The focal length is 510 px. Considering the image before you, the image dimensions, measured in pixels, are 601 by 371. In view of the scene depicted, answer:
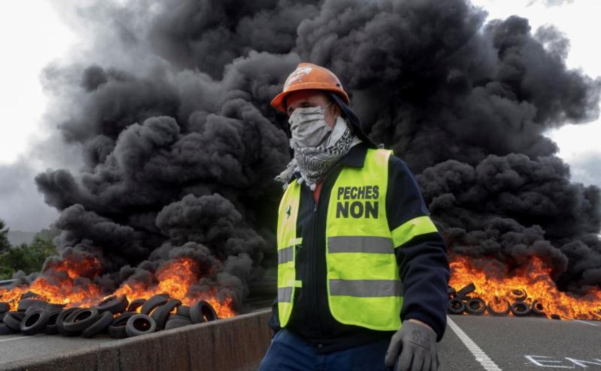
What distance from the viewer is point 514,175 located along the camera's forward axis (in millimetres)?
26578

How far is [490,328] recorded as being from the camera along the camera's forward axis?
35.4 feet

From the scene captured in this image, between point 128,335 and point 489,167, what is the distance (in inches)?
873

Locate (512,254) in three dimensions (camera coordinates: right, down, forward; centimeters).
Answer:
(962, 312, 2305)

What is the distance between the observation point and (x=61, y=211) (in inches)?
1042

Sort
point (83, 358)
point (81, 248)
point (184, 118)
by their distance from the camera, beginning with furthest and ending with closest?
point (184, 118)
point (81, 248)
point (83, 358)

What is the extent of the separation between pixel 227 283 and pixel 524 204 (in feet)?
54.3

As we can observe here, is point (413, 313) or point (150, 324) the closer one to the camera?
point (413, 313)

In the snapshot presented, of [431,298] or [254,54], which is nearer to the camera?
[431,298]

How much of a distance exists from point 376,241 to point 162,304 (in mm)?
11057

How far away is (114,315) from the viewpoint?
12.6 m

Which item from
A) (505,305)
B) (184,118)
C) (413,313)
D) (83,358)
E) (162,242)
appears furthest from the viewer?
(184,118)

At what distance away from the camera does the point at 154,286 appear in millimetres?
21062

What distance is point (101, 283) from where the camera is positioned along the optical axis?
2253 cm

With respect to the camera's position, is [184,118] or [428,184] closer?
[428,184]

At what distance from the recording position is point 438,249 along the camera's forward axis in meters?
1.75

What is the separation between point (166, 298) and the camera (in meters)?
12.7

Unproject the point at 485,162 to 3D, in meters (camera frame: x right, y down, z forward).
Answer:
(10.13, -1.26, 27.83)

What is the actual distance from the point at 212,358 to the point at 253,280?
25222 millimetres

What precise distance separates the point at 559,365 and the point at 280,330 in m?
5.37

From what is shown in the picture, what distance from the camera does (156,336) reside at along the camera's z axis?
3.46 m

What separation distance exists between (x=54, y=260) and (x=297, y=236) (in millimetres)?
22554

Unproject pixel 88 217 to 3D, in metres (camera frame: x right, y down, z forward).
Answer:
(-10.38, 1.55, 24.88)
